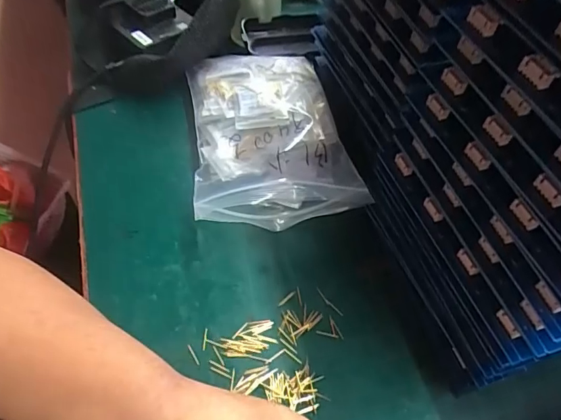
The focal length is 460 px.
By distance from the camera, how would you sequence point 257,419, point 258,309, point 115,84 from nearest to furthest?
1. point 257,419
2. point 258,309
3. point 115,84

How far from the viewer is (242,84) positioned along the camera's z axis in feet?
1.48

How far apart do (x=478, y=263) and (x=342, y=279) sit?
0.378ft

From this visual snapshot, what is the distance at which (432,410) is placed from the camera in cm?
30.7

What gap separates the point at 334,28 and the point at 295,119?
11.0 centimetres

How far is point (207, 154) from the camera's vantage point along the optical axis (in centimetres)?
42.0

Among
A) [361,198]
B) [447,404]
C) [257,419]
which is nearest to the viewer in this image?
[257,419]

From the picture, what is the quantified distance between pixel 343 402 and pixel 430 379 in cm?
6.4

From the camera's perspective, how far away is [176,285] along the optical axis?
0.36m

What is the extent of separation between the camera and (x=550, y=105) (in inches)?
7.89

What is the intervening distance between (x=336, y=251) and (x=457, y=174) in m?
0.13

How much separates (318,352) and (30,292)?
0.20m

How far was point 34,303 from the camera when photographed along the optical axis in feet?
0.98

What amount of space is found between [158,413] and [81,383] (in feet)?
0.16

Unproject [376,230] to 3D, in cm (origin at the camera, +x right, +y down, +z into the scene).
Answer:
(7.8, 1.7, 37.7)

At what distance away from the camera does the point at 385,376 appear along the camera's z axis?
0.32m

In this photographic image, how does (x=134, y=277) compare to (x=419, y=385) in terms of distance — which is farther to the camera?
(x=134, y=277)

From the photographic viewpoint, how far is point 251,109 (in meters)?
0.42

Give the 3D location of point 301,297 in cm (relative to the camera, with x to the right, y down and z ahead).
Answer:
(1.6, 6.7, 35.5)

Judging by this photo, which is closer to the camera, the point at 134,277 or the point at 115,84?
the point at 134,277

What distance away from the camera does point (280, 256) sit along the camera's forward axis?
1.234 feet

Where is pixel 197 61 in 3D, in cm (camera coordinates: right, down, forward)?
(-8.8, -15.8, 49.3)

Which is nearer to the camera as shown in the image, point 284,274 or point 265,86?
point 284,274
